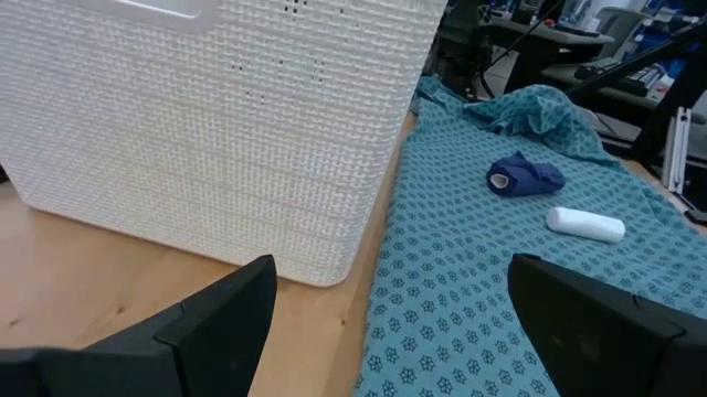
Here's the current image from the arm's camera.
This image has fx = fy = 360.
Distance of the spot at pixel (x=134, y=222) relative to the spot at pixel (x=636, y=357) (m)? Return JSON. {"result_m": 0.282}
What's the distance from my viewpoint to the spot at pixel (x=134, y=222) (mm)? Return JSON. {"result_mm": 253}
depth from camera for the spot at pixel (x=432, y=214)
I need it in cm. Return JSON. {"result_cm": 36.1}
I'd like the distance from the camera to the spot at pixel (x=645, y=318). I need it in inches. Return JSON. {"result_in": 2.5}
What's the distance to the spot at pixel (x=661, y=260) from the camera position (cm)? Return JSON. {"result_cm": 36.8}
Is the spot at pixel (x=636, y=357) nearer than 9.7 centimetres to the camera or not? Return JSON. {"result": true}
